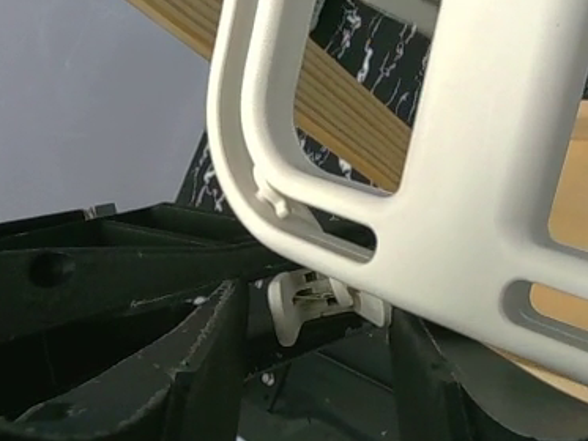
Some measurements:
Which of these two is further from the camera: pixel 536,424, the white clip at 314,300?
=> white clip at 314,300
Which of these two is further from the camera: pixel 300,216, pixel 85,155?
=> pixel 85,155
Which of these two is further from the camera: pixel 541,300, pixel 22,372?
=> pixel 541,300
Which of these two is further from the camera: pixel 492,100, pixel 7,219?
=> pixel 7,219
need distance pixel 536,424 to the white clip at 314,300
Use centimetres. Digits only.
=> 9.8
